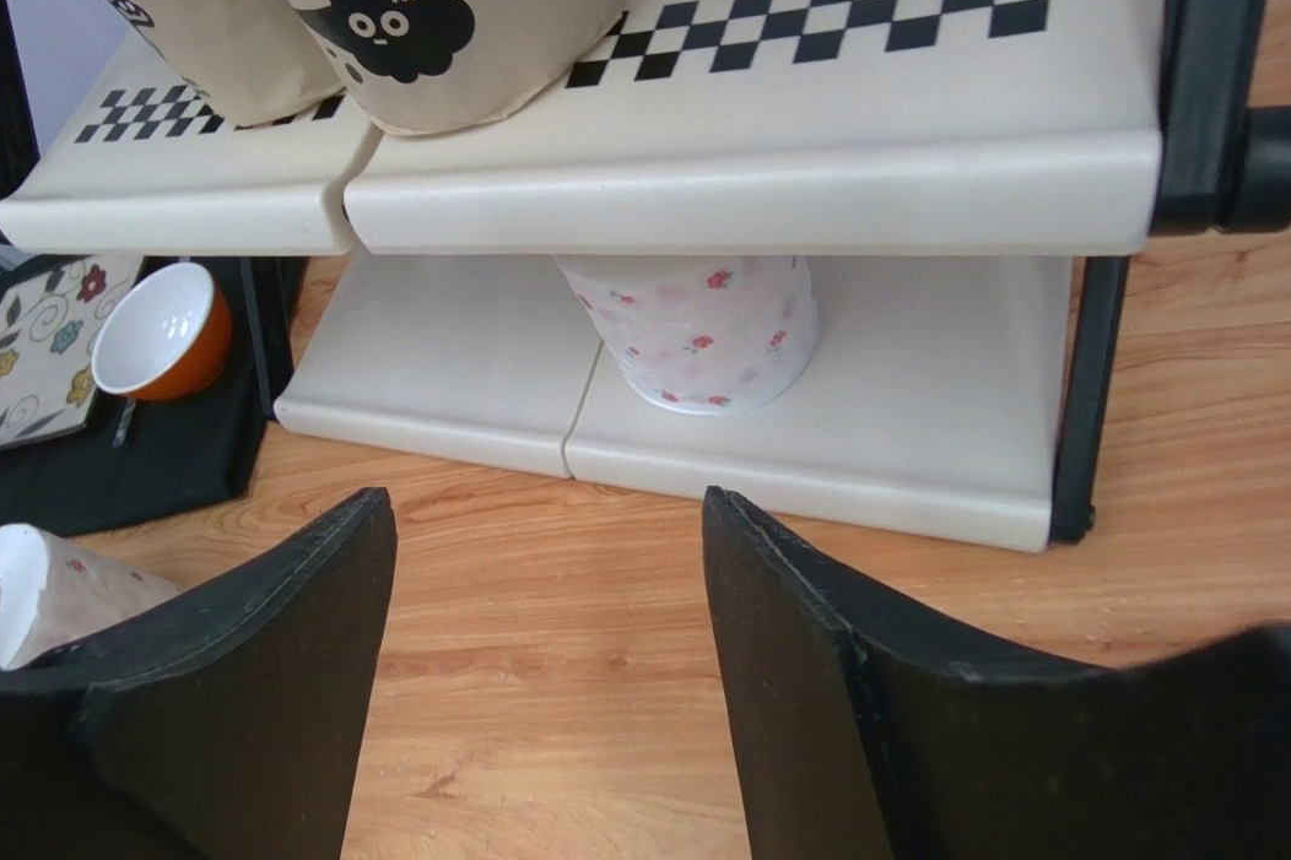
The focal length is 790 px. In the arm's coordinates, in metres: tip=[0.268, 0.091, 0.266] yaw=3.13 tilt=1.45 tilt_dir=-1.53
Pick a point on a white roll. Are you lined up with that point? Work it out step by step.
White roll: at (707, 322)
Spot straight below the gripper: (776, 737)
Offset right in the image ≈ 0.011 m (measured parallel to the ground, though from here the point appears left of the landing spot)
Offset up in the image ≈ 0.150 m
Image right, in the arm's axes = (cos(yaw), sin(yaw)) = (cos(3.13), sin(3.13)) = (-1.000, 0.012)
Image up, in the arm's axes = (-sin(yaw), cos(yaw)) = (-0.012, -1.000)
Move = offset right × image right + offset up × image up = 0.011 × (-1.000, 0.012) + 0.150 × (-0.012, -1.000) = (-0.013, -0.150) m
Target = tip + move = (0.268, 0.091) + (-0.013, -0.150) = (0.255, -0.059) m
Length of the move = √((-0.013)² + (-0.150)²) = 0.151 m
Lined up (within 0.02 m)? 0.151 ≥ 0.02, so no
